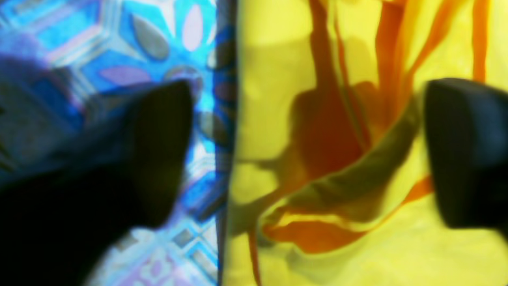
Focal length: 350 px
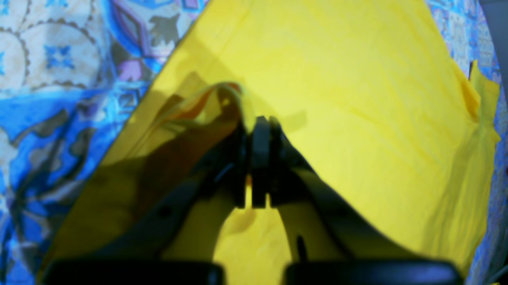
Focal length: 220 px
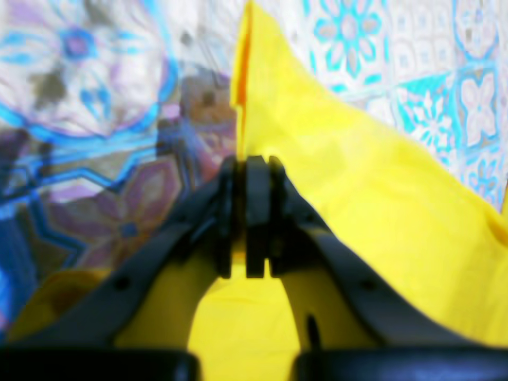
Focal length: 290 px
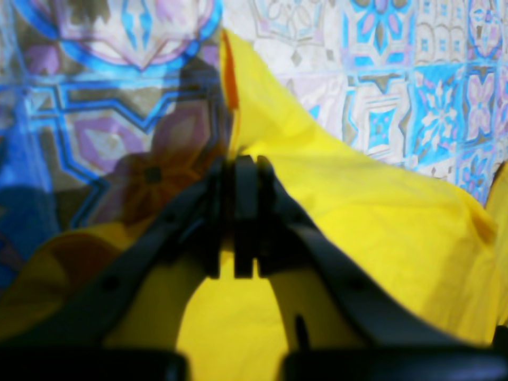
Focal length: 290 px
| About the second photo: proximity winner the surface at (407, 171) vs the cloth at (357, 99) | the cloth at (357, 99) |
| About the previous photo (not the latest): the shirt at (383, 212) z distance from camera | 23 cm |
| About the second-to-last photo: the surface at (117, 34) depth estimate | 14 cm |
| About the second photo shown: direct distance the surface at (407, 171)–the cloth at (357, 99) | 13 cm |
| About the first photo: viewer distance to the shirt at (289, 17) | 13 cm |
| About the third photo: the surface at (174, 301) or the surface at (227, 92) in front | the surface at (174, 301) |
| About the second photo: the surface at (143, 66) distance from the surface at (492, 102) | 68 cm |
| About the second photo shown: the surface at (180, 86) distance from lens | 12 cm |
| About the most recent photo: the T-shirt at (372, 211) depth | 23 cm |
